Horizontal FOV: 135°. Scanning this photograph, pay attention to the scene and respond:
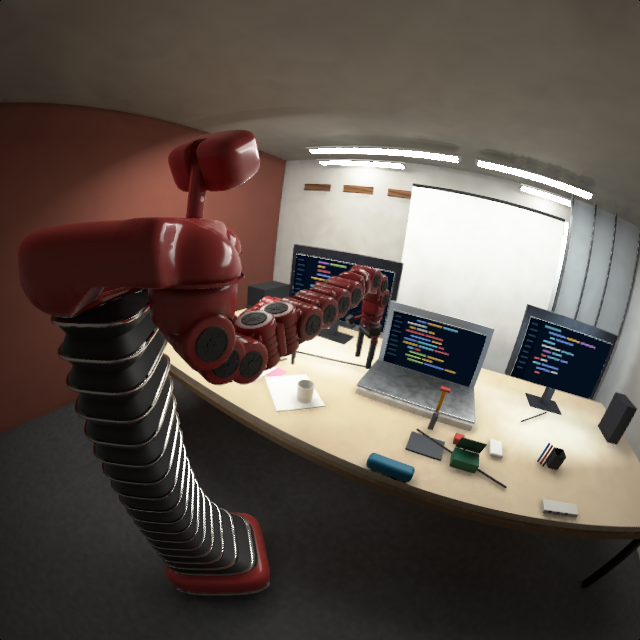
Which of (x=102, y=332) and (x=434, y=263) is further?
(x=434, y=263)

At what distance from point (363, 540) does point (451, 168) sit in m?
3.69

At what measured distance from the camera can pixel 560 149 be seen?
1.18m

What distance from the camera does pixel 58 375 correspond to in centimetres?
161.3

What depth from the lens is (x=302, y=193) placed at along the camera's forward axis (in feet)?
12.05

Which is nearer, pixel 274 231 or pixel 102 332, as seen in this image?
pixel 102 332

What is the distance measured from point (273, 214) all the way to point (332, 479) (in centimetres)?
351.8

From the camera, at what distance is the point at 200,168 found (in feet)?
1.49

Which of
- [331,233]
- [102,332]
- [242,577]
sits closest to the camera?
[102,332]

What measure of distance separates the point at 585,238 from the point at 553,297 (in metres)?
0.86

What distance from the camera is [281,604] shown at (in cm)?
80.6

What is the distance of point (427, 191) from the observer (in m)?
2.41

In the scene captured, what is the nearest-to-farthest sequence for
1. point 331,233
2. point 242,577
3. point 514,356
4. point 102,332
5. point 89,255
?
point 89,255 < point 102,332 < point 242,577 < point 514,356 < point 331,233

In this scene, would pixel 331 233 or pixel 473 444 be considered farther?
pixel 331 233

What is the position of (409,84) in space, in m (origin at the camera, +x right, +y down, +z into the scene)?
(0.551, -1.451, 1.169)

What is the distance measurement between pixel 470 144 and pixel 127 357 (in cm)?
274.4

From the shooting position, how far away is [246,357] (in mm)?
458

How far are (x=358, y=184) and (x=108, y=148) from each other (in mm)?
2935

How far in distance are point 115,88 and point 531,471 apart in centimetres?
349.9

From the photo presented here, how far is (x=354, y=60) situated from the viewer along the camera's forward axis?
40.13 inches

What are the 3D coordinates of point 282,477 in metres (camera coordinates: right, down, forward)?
(-0.262, 1.101, 1.674)

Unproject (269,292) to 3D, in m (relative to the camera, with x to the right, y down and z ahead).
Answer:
(-0.391, -0.213, 2.075)

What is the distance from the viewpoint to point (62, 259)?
0.760 ft
